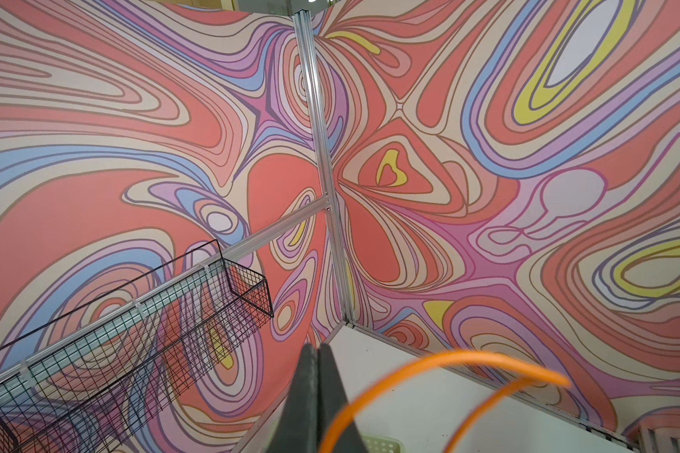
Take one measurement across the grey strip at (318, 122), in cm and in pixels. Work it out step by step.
Physical size ≈ 97.4 cm
Edges: (300, 10), (350, 321)
Size in pixels = √((350 − 300)² + (321 − 10)²) = 315 px
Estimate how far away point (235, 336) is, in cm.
67.6
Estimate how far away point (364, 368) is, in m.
0.807
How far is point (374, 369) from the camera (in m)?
0.796
